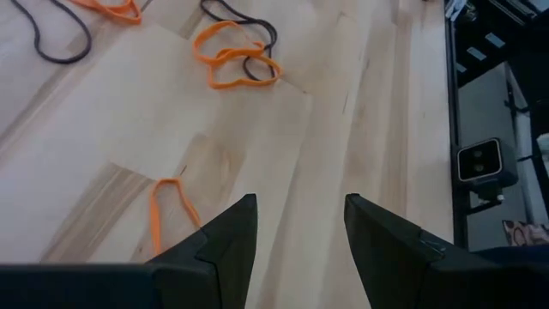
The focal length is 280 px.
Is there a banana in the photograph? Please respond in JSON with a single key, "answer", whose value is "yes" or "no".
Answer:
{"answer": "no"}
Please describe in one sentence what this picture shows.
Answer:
The picture shows a light wooden surface with several orange and dark loops or cords lying on it, viewed past two black gripper fingers, with some equipment beyond the edge of the surface.
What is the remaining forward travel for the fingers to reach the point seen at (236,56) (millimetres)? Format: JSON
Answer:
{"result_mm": 181}
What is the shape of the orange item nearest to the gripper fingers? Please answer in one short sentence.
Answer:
It has the shape of a narrow, upside-down U.
